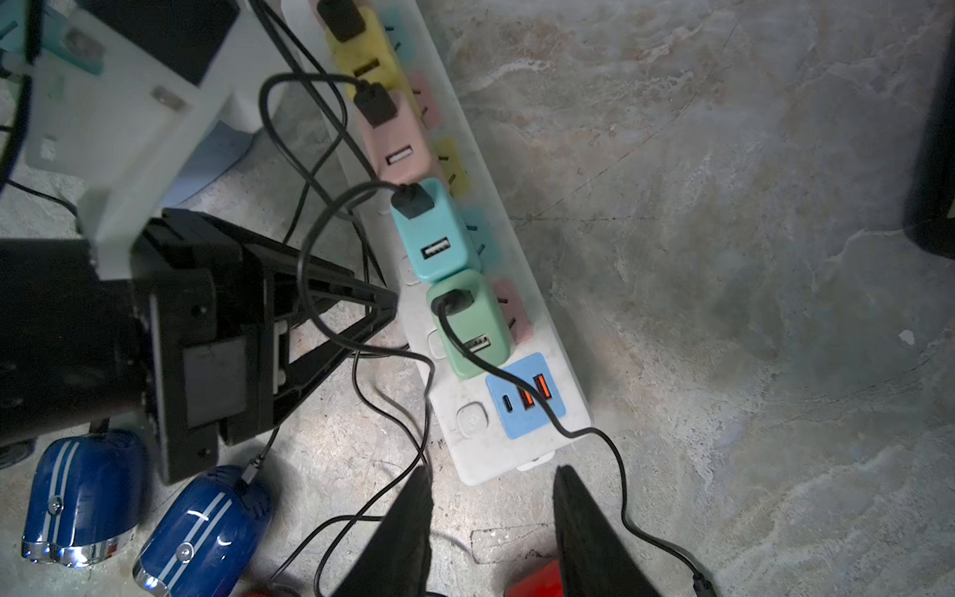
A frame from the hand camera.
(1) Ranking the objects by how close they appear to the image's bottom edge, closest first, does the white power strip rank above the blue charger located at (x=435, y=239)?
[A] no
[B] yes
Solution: [B]
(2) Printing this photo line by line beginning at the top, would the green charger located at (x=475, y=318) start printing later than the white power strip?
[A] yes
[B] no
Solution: [B]
